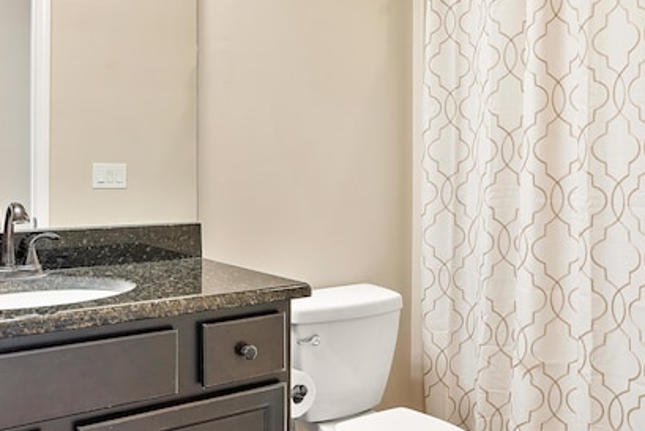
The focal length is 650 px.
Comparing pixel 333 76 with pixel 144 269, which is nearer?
pixel 144 269

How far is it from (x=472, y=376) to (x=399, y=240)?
20.2 inches

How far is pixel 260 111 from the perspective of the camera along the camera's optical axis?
1940 millimetres

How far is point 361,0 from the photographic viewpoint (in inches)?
84.1

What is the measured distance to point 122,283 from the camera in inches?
57.6

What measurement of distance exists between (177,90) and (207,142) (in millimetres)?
170

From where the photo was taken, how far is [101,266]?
1.69 meters

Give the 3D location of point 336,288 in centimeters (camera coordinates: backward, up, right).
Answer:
(-210, -23, 5)

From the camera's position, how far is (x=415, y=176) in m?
2.31

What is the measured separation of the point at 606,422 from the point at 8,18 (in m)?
1.85

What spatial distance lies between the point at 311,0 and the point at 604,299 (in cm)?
123

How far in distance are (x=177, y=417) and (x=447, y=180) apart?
4.11ft

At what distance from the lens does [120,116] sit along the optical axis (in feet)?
5.63

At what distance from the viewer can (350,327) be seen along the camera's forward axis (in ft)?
6.21

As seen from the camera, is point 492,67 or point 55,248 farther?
point 492,67

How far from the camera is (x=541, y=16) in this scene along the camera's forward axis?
5.83ft

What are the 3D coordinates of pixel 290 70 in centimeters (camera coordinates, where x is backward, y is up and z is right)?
(-199, 45, -10)

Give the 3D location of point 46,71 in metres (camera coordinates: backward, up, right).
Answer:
(-1.62, 0.36, -0.70)

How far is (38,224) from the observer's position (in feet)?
5.31

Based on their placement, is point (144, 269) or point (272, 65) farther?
point (272, 65)

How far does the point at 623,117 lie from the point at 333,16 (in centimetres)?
94
